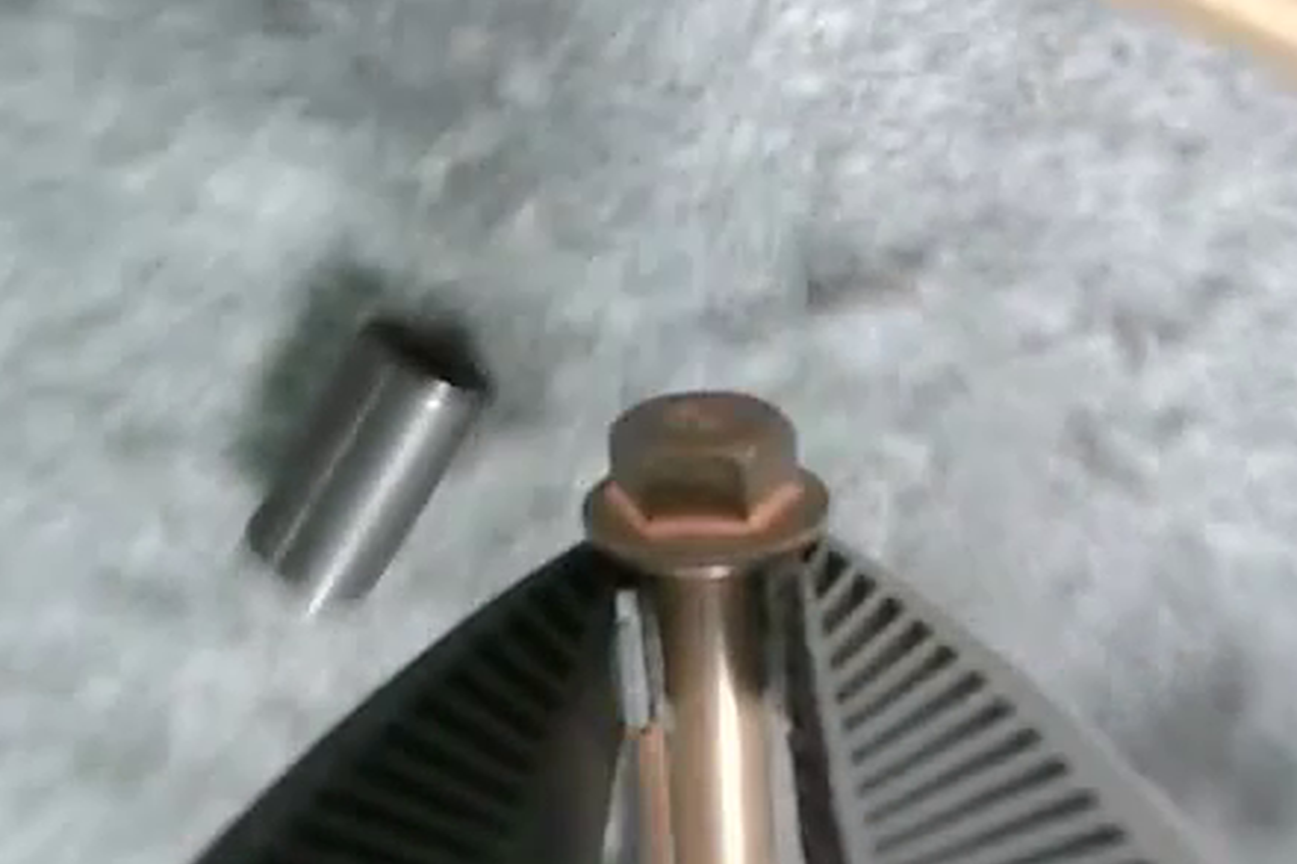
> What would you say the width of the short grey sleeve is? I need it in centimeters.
1.7 cm.
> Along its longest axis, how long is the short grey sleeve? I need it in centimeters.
3.7 cm.
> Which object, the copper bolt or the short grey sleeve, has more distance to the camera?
The short grey sleeve.
